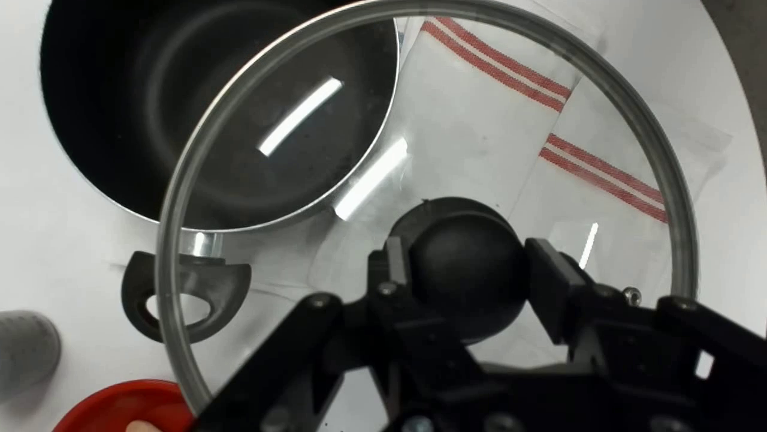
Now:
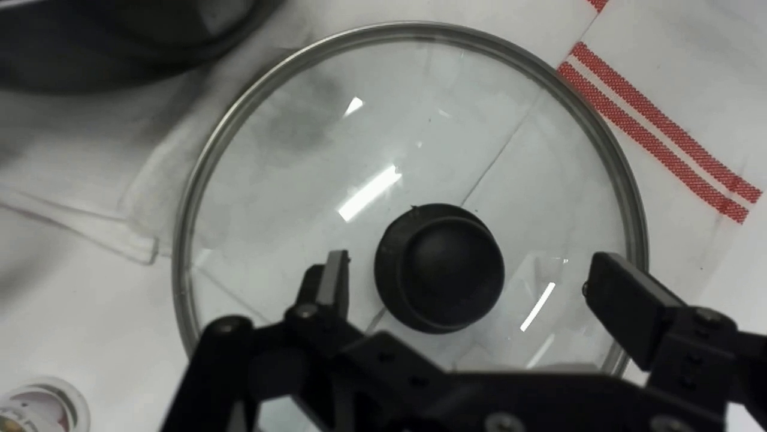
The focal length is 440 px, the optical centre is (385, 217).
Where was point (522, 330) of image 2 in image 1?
hidden
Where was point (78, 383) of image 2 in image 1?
hidden
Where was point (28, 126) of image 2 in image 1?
[253, 245]
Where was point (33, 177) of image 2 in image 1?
[259, 272]
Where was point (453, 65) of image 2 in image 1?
[475, 165]
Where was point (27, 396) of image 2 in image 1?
hidden
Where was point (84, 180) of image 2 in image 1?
[285, 269]
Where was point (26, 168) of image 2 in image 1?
[255, 268]
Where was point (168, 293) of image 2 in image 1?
hidden
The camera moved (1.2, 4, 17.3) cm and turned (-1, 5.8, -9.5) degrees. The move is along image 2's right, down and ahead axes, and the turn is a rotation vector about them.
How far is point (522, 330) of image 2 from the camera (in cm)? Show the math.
Same point in image 1: hidden, so can't triangulate
Depth ≈ 24.9 cm
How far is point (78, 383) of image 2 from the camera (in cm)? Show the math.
Same point in image 1: hidden, so can't triangulate
Depth ≈ 22.1 cm
